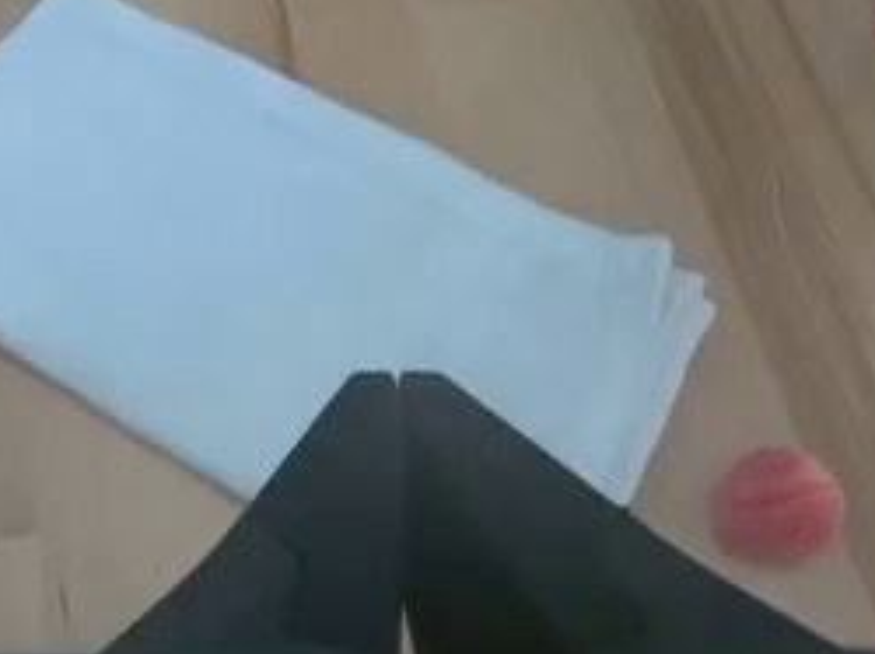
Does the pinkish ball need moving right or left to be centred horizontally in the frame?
left
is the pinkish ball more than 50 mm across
nope
